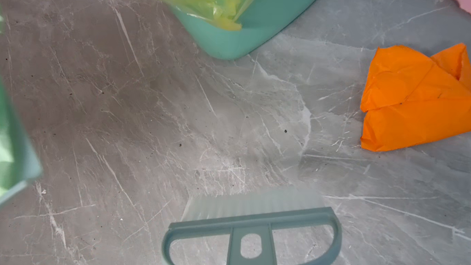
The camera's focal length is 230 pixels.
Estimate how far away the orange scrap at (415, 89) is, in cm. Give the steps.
Physical span ≈ 8.9 cm
Edges: (407, 46), (425, 143)
Apparent span = √((425 − 407)² + (143 − 46)²) = 99 px
Depth = focal length × physical span ÷ apparent span = 230 × 8.9 ÷ 99 = 20.7 cm
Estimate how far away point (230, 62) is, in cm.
29.6
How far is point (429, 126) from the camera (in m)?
0.218
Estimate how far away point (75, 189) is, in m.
0.313
